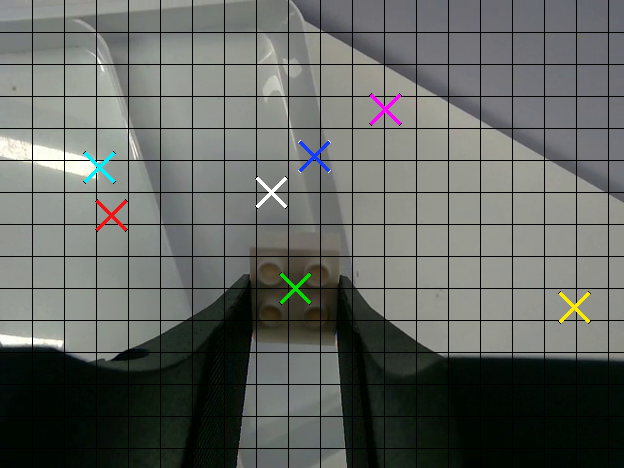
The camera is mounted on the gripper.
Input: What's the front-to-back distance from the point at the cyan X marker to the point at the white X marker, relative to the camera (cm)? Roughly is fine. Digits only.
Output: 4
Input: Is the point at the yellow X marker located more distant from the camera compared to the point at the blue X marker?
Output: yes
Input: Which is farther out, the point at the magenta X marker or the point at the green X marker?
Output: point at the magenta X marker
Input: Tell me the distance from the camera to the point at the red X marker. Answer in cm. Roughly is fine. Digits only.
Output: 20
